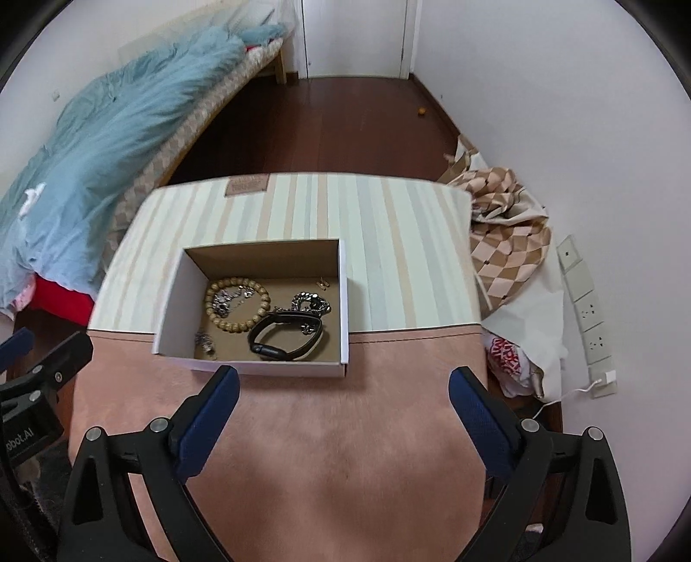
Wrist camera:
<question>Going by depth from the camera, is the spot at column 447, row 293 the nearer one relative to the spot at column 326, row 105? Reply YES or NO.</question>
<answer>YES.</answer>
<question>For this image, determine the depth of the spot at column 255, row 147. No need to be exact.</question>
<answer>Looks like 1.18 m.</answer>
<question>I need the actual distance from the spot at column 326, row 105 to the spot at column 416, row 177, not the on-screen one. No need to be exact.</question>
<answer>Just about 0.89 m.</answer>
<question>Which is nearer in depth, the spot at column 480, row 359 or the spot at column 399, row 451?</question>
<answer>That's the spot at column 399, row 451.</answer>
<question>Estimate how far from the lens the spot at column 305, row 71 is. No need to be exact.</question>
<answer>Approximately 1.66 m.</answer>
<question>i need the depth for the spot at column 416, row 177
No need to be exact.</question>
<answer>Roughly 1.07 m.</answer>
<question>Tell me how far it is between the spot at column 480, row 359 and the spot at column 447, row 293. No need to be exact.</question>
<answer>0.09 m or so.</answer>
